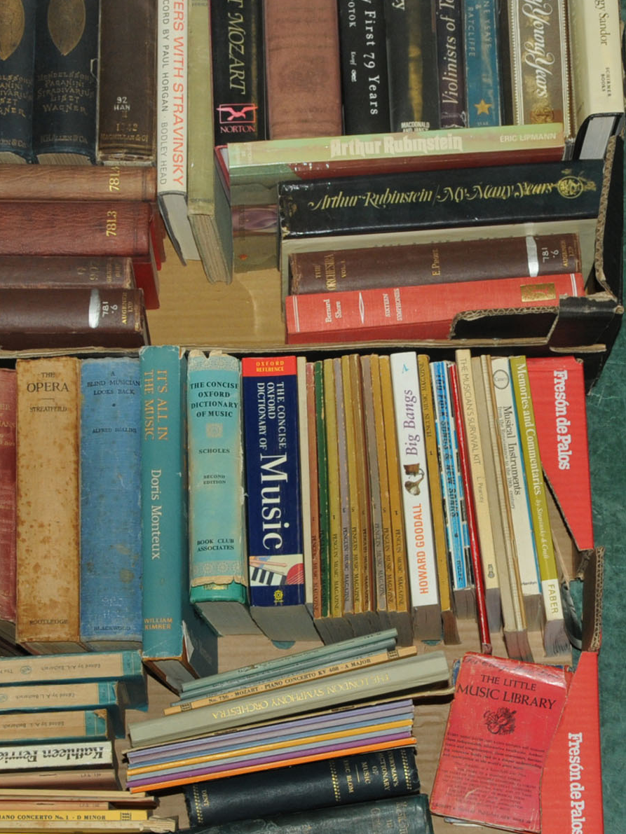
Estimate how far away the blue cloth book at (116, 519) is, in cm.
134.5
